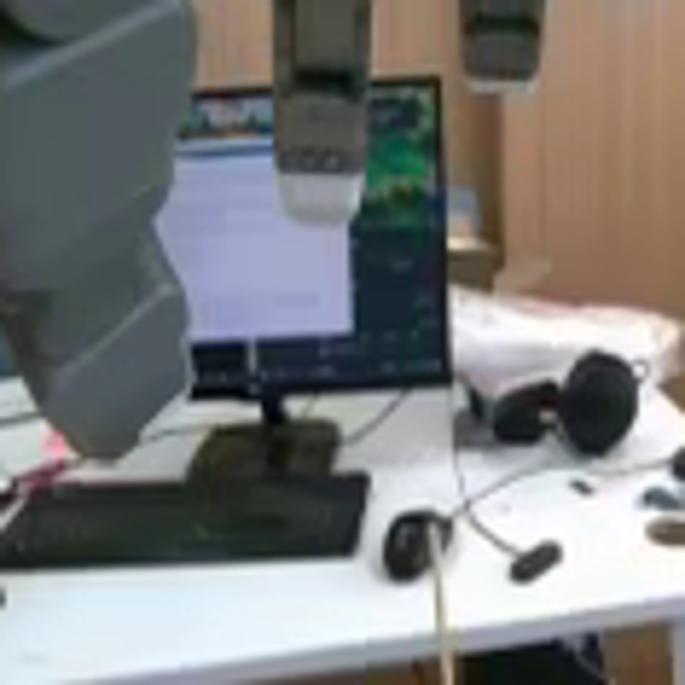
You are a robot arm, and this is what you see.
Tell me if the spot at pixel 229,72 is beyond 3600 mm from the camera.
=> No
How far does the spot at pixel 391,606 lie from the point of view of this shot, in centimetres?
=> 84.4 cm
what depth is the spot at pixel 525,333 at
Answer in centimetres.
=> 117.1 cm
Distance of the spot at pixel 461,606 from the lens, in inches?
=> 32.5 in
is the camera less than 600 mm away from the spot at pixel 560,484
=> No
